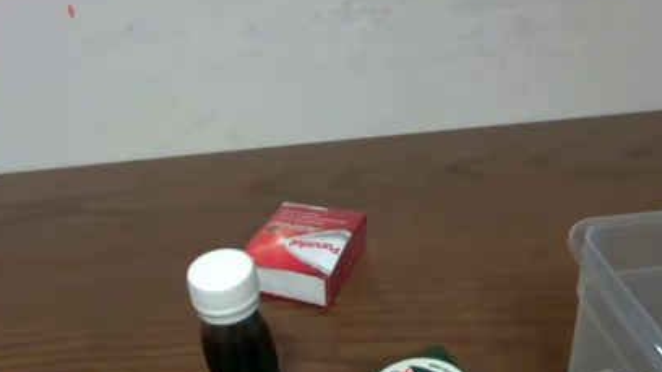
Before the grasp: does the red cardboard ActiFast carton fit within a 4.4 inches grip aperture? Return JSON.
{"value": true}
